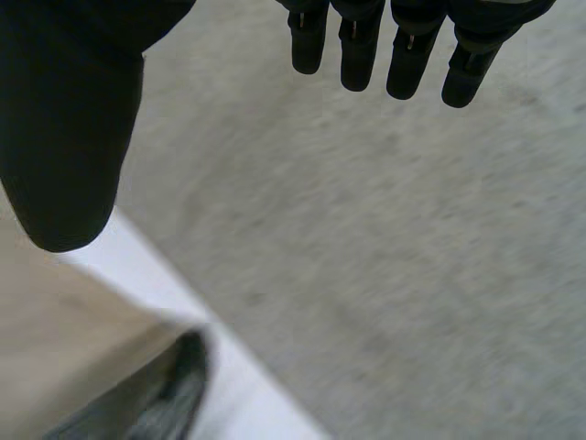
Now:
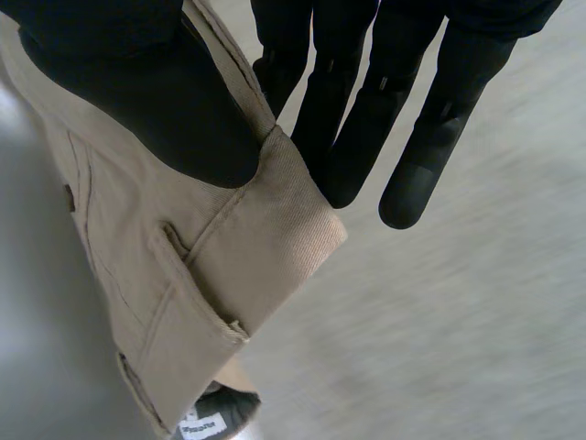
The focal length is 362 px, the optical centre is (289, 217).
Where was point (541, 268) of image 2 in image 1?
[529, 188]
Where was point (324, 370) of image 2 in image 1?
[354, 336]
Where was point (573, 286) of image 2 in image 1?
[562, 197]
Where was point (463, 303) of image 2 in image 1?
[465, 241]
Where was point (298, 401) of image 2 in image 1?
[338, 369]
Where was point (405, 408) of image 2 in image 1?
[435, 349]
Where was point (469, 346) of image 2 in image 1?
[479, 279]
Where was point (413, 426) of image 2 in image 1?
[447, 363]
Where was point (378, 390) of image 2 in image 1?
[407, 340]
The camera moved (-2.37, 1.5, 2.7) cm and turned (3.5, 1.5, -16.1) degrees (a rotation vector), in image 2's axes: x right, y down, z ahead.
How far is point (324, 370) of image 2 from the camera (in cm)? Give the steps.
Same point in image 1: (354, 336)
Lens distortion: small
Corrected for the turn = (354, 336) rotated by (-3.5, -1.5, 16.1) degrees = (306, 373)
Disparity in x = 306 - 324 = -18 px
Pixels from centre = 306 - 289 = 17 px
Depth = (focal length · move right - pixels from centre · move ahead) / disparity = (362 · (-2.37) - 17 · 2.7) / (-18) = (-857.94 - 45.9) / (-18) = -903.84 / (-18) = 50.2 cm
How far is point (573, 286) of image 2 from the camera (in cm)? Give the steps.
Same point in image 1: (562, 197)
Lens distortion: small
Corrected for the turn = (562, 197) rotated by (-3.5, -1.5, 16.1) degrees = (541, 293)
Disparity in x = 541 - 573 = -32 px
Pixels from centre = 541 - 289 = 252 px
Depth = (focal length · move right - pixels from centre · move ahead) / disparity = (362 · (-2.37) - 252 · 2.7) / (-32) = (-857.94 - 680.4) / (-32) = -1538.34 / (-32) = 48.1 cm
